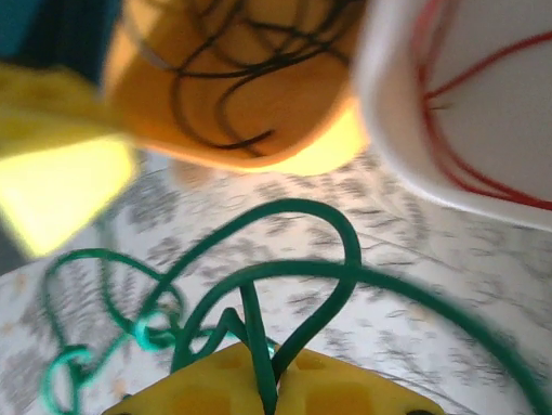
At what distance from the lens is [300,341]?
0.08 m

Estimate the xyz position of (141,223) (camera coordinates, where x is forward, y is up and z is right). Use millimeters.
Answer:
(305, -12, -98)

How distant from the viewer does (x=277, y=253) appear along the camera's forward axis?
247 millimetres

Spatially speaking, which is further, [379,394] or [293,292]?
[293,292]

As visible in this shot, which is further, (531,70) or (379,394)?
(531,70)

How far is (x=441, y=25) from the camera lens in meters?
0.20

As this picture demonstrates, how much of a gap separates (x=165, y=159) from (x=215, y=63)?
7.7 cm

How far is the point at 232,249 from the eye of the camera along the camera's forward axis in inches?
10.34

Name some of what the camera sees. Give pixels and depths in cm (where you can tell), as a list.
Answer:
- green cable [346,254]
- black cable [224,64]
- orange tub [183,137]: 27.5 cm

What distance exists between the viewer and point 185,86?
11.26 inches

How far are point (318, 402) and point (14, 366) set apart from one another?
0.38 m

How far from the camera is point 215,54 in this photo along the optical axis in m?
0.29

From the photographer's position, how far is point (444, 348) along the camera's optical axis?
196mm

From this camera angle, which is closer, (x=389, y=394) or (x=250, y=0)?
(x=389, y=394)

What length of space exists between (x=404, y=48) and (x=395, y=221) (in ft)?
0.28

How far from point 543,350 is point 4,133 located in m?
0.21

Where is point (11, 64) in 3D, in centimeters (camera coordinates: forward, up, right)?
(12.5, 4.3, -8.1)

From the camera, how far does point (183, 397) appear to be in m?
0.07
